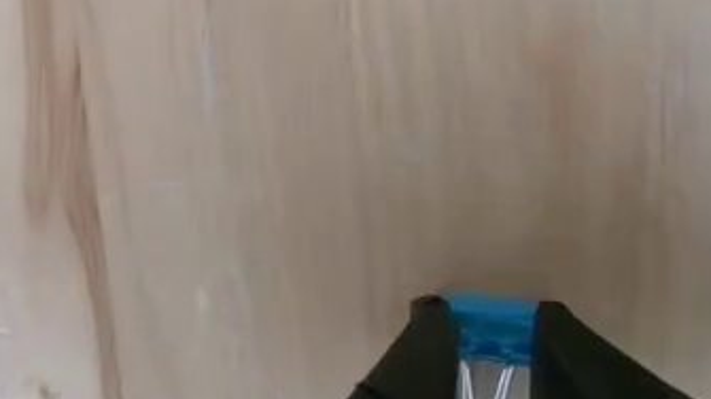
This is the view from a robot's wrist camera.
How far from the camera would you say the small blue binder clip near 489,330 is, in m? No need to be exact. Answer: About 0.10 metres from the camera.
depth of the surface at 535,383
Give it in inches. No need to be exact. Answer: About 4 inches.
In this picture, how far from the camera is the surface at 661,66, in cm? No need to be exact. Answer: It's 9 centimetres away.
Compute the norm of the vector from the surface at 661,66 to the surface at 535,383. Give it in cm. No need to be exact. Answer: 5 centimetres
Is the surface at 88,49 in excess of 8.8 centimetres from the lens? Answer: Yes.
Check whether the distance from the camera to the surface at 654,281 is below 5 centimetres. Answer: No.
